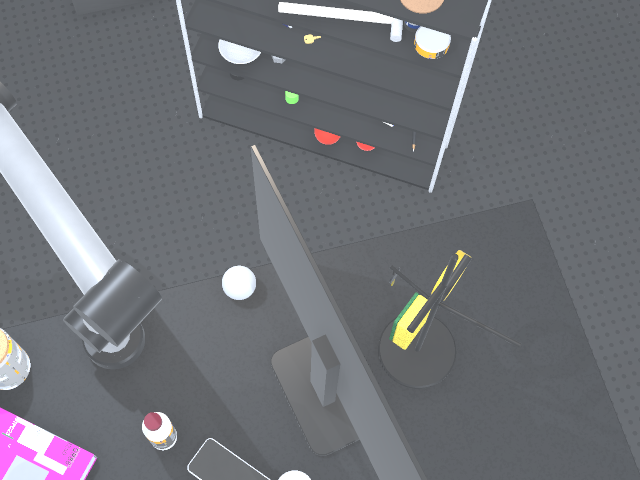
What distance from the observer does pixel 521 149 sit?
290.8cm

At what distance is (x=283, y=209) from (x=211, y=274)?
131.7cm

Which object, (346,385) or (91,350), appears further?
(91,350)

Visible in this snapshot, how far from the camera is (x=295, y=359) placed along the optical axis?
1816 millimetres

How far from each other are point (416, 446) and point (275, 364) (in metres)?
0.30

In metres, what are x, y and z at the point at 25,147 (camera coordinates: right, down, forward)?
(-0.482, -0.151, 1.555)

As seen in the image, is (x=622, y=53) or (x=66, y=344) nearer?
(x=66, y=344)

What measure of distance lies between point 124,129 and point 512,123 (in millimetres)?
1195

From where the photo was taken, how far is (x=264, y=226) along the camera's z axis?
5.630ft

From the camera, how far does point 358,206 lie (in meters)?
2.83

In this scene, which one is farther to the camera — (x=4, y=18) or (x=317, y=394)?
(x=4, y=18)

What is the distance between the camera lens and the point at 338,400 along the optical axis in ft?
5.86

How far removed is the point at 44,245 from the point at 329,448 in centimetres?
134.8

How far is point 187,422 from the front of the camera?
1.78m

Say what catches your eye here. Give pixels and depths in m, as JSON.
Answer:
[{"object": "bottle", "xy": [159, 430], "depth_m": 1.649}, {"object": "sponge", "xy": [405, 321], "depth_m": 1.473}]

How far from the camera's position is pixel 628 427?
2.59 meters

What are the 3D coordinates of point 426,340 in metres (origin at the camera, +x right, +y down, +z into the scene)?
(0.205, 0.194, 1.831)

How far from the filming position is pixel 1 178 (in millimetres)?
2839
